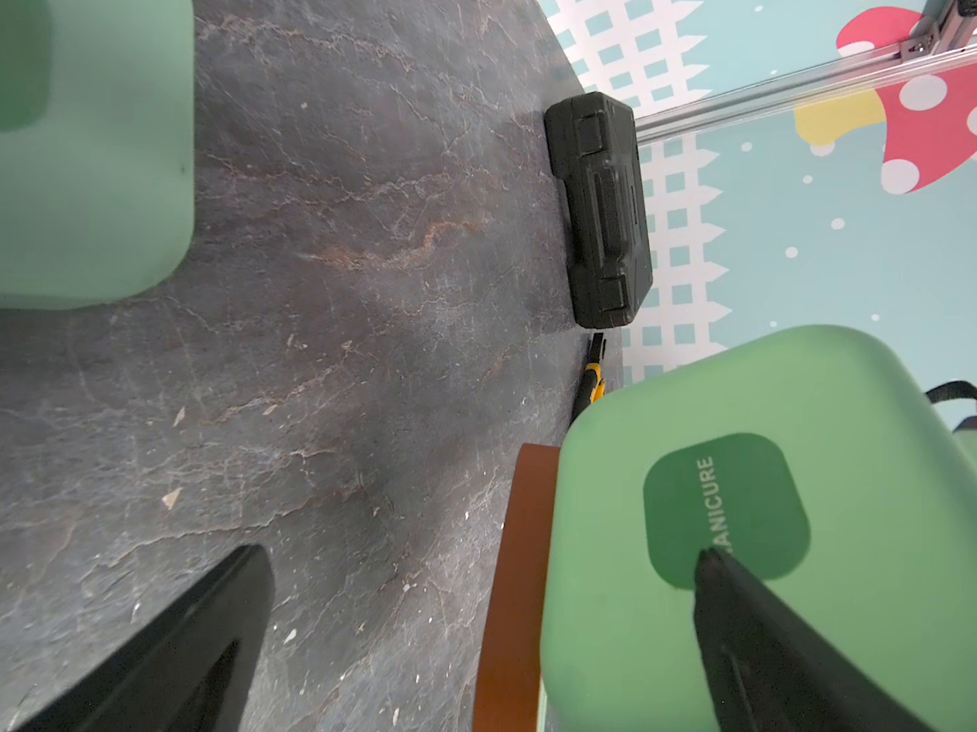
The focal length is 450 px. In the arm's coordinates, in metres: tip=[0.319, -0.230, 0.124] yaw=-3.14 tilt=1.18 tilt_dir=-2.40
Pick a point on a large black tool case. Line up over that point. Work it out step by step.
Large black tool case: at (598, 210)
Going straight down, the gripper lands at: (185, 520)
Error right in the picture ≈ 0.367 m
Error up in the picture ≈ 0.238 m
Picture right, in the arm's axes = (cos(yaw), sin(yaw)) = (cos(-3.14), sin(-3.14)) = (-1.000, -0.002)
Picture up, in the arm's axes = (-sin(yaw), cos(yaw)) = (0.002, -1.000)
Move = error right × picture right + error up × picture up = 0.367 × (-1.000, -0.002) + 0.238 × (0.002, -1.000) = (-0.367, -0.239) m
New position = tip + move = (0.319, -0.230) + (-0.367, -0.239) = (-0.048, -0.469) m
Length of the move = √((-0.367)² + (-0.239)²) = 0.438 m
Lined up to begin with (within 0.02 m)? 0.438 ≥ 0.02, so no
